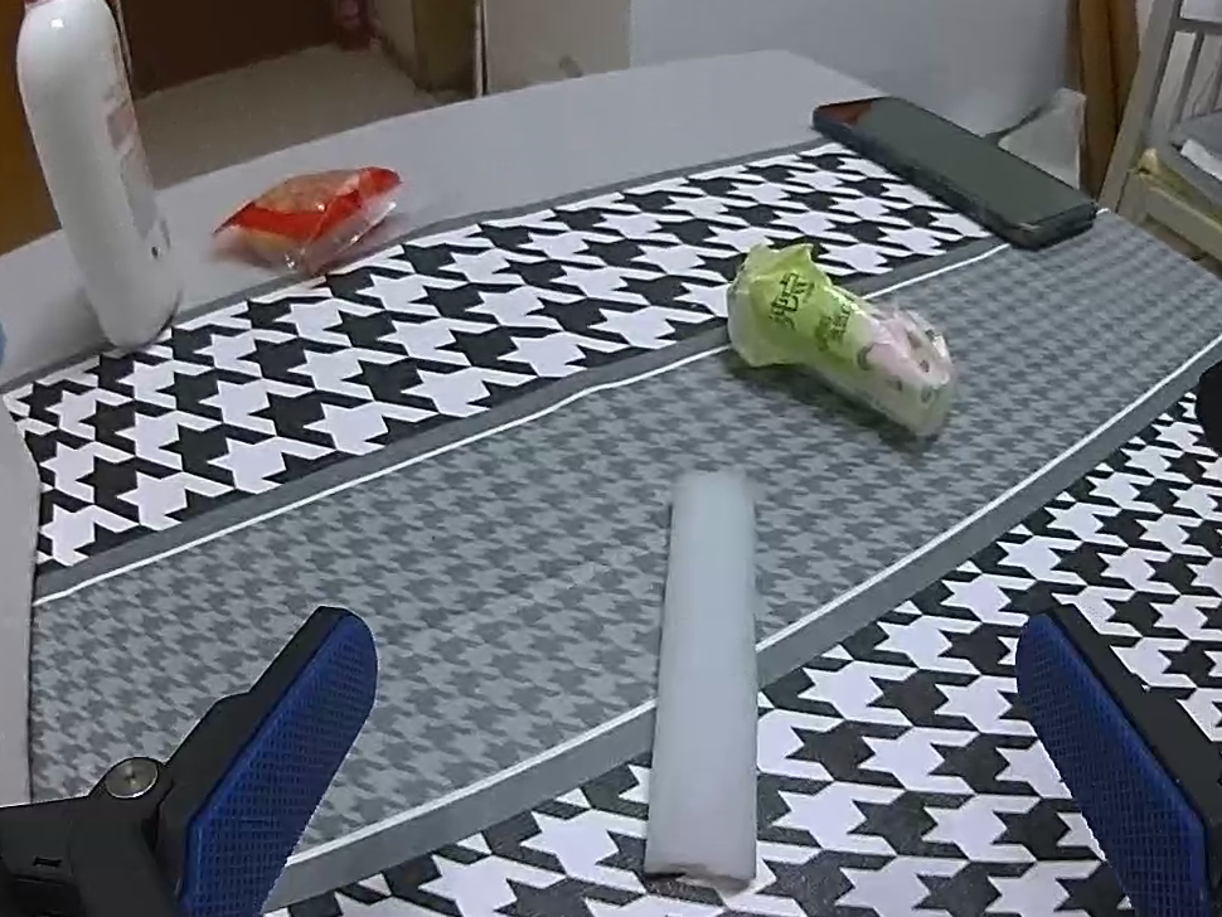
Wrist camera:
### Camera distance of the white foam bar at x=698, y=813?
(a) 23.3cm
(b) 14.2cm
(b) 14.2cm

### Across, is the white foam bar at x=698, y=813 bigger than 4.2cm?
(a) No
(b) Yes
(a) No

